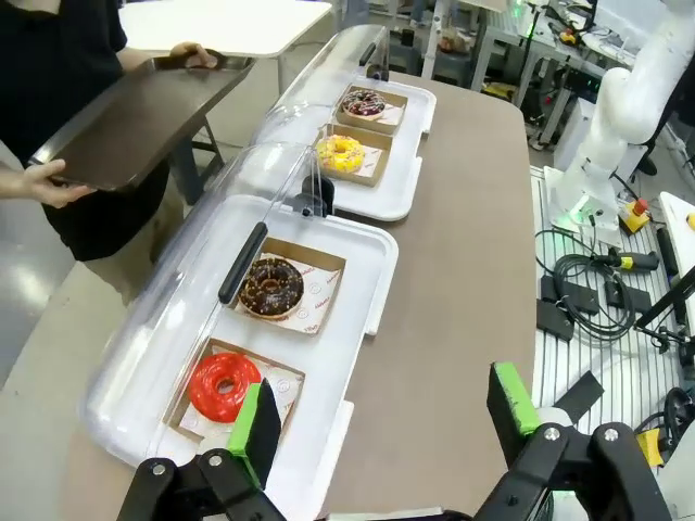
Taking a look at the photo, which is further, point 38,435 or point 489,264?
point 38,435

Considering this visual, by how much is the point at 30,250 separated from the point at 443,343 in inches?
80.94

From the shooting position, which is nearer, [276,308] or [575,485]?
[575,485]

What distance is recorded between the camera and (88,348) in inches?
51.86

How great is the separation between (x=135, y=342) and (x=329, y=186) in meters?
0.372

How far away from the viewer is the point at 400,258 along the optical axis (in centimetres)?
62.1

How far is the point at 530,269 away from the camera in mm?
631

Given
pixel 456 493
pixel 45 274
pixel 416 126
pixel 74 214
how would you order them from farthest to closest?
pixel 45 274 → pixel 416 126 → pixel 74 214 → pixel 456 493

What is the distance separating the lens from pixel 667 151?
264.0 cm

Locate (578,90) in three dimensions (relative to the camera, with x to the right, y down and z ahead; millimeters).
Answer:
(1432, -1087, 1975)

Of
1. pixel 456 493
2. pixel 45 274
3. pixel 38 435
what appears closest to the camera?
pixel 456 493

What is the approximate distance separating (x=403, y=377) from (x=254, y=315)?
0.711 feet

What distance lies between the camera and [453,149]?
798mm

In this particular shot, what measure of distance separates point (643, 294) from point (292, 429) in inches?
34.31

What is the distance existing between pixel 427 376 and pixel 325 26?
3314mm

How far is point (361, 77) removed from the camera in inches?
35.18

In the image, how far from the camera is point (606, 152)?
29.51 inches

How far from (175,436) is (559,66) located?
2.944 metres

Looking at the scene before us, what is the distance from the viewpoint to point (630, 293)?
0.776 m

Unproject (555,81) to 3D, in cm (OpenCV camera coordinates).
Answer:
(150.3, -132.8, 234.6)

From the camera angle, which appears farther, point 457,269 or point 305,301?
point 457,269

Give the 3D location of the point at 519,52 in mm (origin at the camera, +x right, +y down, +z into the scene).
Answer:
(1232, -1523, 2335)

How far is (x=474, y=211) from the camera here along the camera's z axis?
0.698 metres
